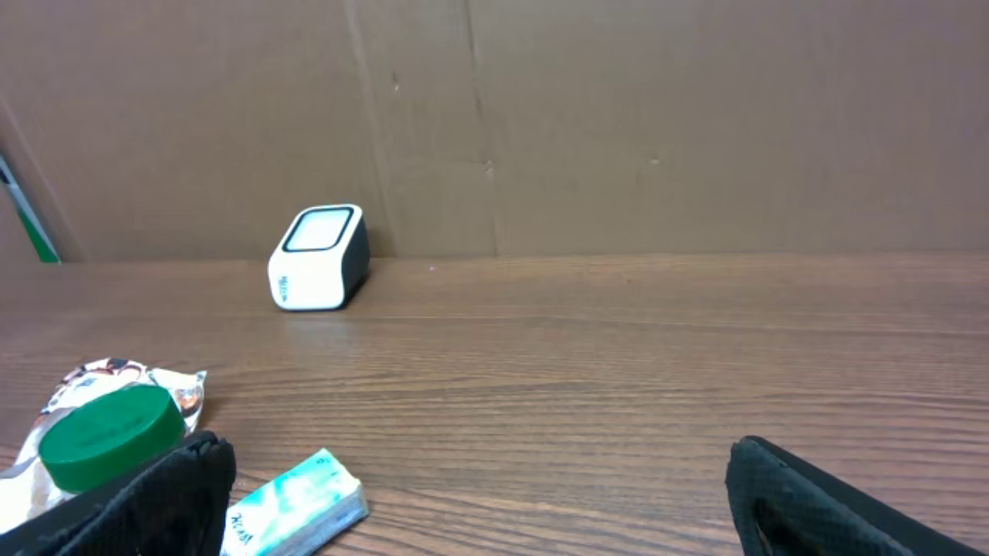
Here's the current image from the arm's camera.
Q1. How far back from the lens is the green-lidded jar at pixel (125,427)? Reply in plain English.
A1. The green-lidded jar at pixel (125,427) sits about 28.3 cm away.

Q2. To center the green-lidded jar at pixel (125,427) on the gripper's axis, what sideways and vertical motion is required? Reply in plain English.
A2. Aligning the claw with the green-lidded jar at pixel (125,427) in the gripper frame takes 20.8 cm left and 12.5 cm down.

